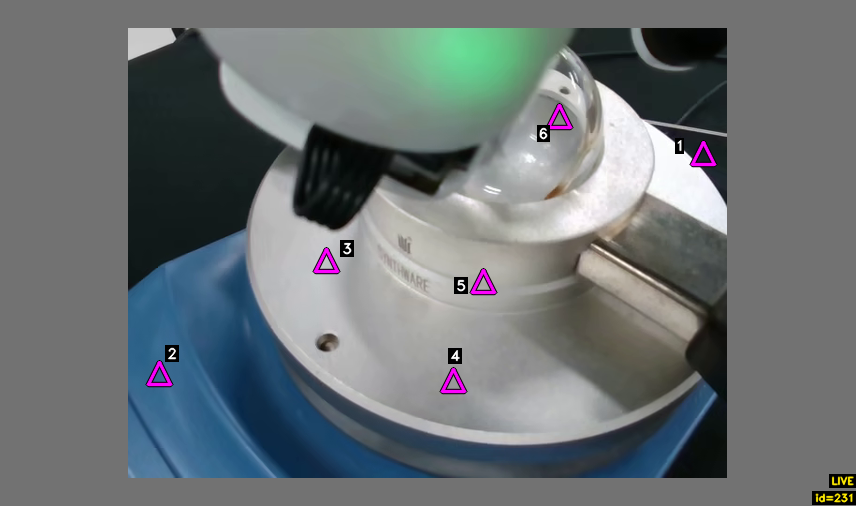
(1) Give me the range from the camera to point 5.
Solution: 13.9 centimeters
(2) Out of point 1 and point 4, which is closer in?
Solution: point 4
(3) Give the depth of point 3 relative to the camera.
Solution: 15.8 centimeters
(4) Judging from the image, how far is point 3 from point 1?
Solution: 26.3 centimeters
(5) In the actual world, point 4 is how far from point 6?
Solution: 7.4 centimeters
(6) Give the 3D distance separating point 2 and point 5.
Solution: 10.1 centimeters
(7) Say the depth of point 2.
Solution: 16.9 centimeters
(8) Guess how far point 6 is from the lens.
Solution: 15.1 centimeters
